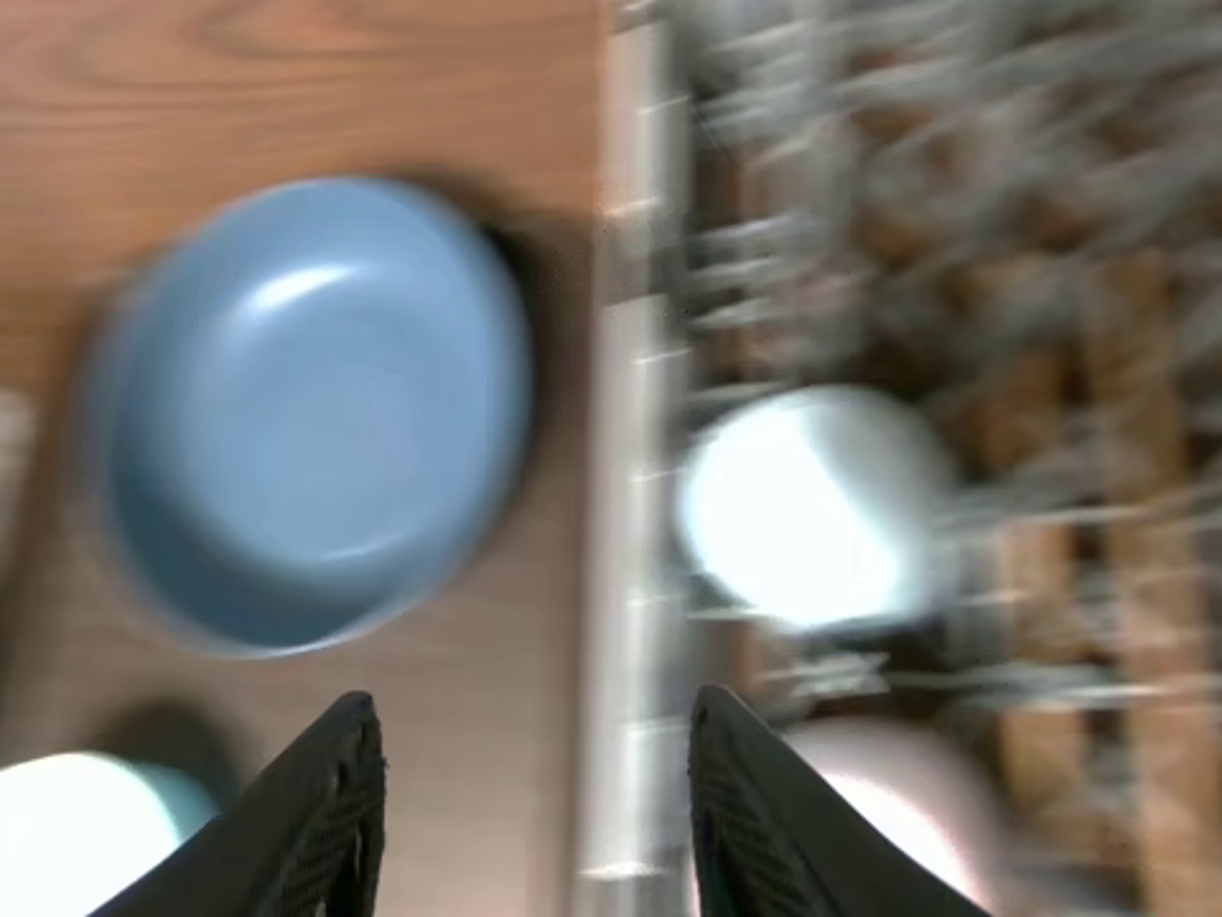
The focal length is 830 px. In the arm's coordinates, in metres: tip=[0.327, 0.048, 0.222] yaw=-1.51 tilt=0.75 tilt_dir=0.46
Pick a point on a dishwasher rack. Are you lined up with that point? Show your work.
Dishwasher rack: pixel (973, 207)
Where the gripper would land if lowered vertically: (732, 698)
Gap right in the picture: about 0.099 m
Gap up in the picture: about 0.174 m
Picture right, in the arm's axes = (cos(yaw), sin(yaw)) = (cos(-1.51), sin(-1.51)) = (0.061, -0.998)
Picture up, in the arm's axes = (-sin(yaw), cos(yaw)) = (0.998, 0.061)
Move = gap right * picture right + gap up * picture up = 0.099 * (0.061, -0.998) + 0.174 * (0.998, 0.061) = (0.180, -0.088) m
Target = tip + move = (0.327, 0.048) + (0.180, -0.088) = (0.507, -0.040) m
Distance to move = sqrt(0.180^2 + (-0.088)^2) = 0.200 m
Lined up (within 0.02 m)? 0.200 >= 0.02, so no
